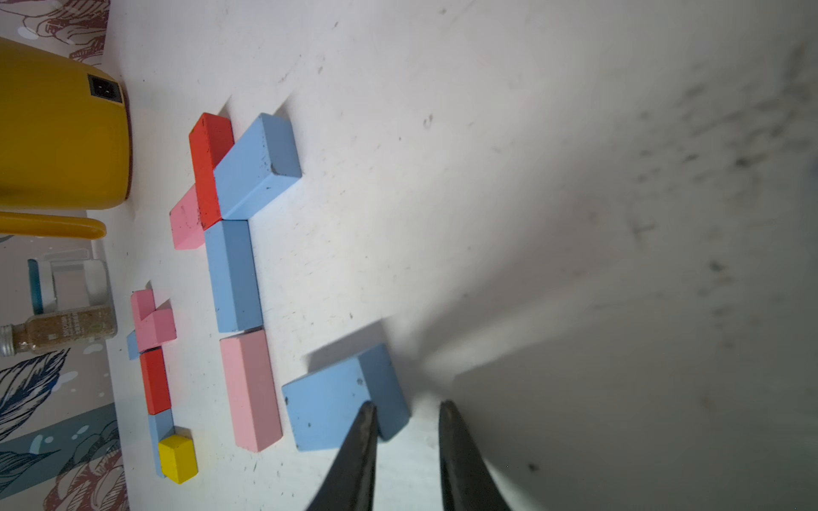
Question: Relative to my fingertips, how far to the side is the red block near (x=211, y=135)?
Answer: 0.117 m left.

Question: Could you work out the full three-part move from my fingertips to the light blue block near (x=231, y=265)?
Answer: 0.101 m left, 0.009 m up, 0.080 m forward.

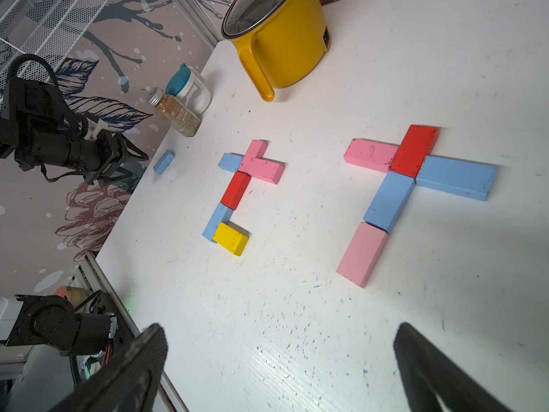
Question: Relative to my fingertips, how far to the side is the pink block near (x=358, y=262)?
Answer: 0.081 m right.

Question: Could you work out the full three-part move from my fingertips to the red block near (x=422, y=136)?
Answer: 0.158 m right, 0.035 m up, 0.203 m forward.

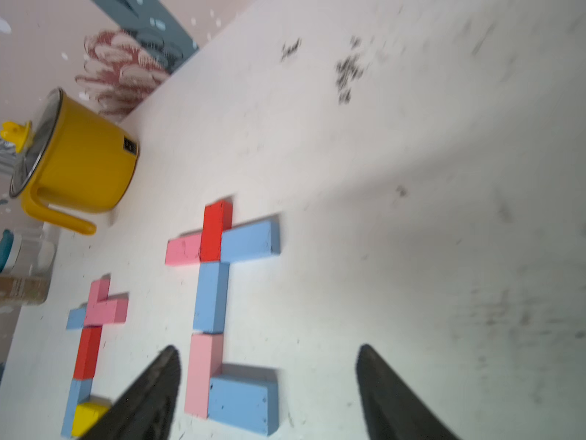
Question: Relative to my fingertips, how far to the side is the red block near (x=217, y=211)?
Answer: 0.056 m left.

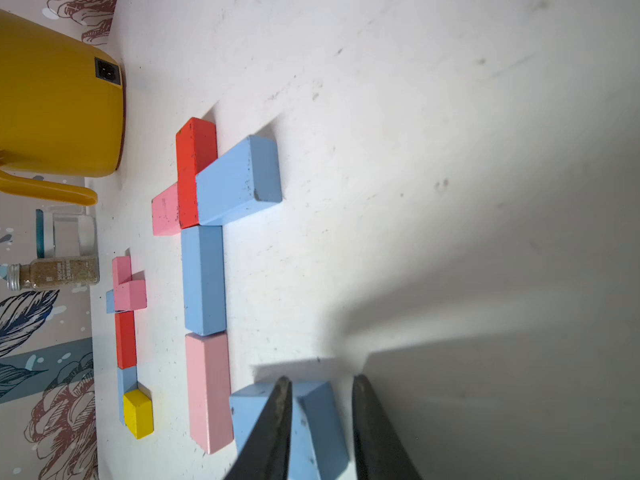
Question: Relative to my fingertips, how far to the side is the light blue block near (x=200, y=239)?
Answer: 0.073 m left.

